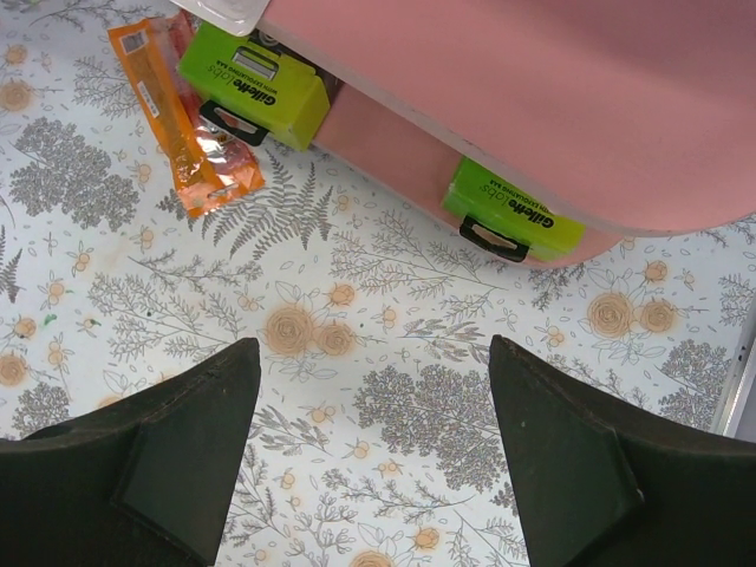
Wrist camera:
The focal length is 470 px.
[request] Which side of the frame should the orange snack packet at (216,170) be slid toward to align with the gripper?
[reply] right
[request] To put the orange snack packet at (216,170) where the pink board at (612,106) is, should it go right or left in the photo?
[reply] right
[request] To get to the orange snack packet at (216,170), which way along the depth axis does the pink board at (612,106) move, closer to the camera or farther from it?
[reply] farther
